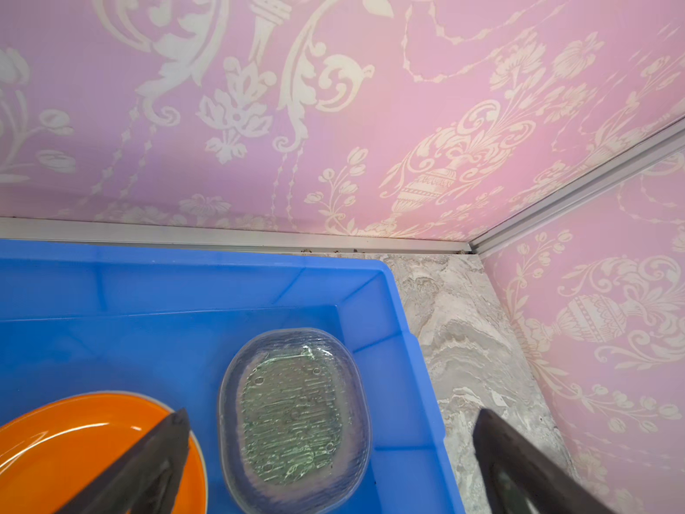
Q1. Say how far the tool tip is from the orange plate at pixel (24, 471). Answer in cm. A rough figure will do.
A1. 22 cm.

